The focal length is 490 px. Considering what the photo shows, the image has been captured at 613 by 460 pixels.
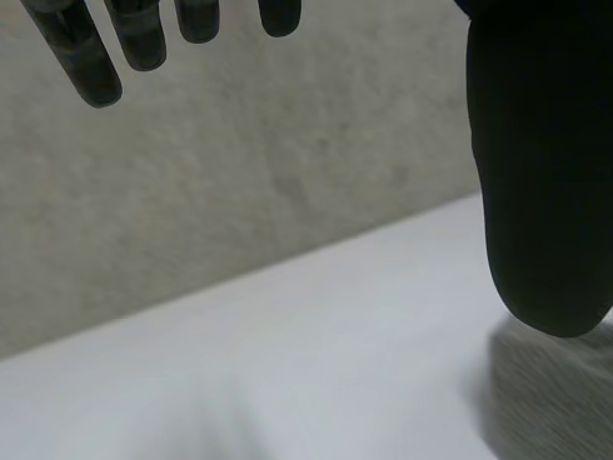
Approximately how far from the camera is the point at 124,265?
0.648 m

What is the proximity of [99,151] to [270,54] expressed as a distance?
0.258 m

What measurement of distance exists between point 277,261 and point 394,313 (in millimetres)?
243

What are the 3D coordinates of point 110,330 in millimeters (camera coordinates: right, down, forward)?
(-253, 130, 629)

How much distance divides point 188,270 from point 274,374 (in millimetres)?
262

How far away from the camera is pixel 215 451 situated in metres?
0.391

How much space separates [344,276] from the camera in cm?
63.1

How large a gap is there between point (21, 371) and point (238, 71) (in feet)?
1.502

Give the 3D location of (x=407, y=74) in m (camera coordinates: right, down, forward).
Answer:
(0.151, -0.234, 0.734)

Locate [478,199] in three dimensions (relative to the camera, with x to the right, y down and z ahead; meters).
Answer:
(0.279, -0.050, 0.799)

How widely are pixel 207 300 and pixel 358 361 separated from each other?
26.7cm

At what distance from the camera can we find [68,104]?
0.586 m

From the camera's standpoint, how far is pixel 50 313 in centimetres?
62.8

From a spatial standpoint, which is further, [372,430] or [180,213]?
[180,213]

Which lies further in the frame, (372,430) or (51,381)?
(51,381)

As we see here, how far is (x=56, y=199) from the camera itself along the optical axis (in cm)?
60.4

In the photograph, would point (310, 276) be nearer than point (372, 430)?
No

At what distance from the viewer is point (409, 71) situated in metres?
0.735

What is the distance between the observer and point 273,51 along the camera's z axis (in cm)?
65.9

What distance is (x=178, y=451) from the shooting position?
1.316 feet

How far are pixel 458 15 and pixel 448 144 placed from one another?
0.195m
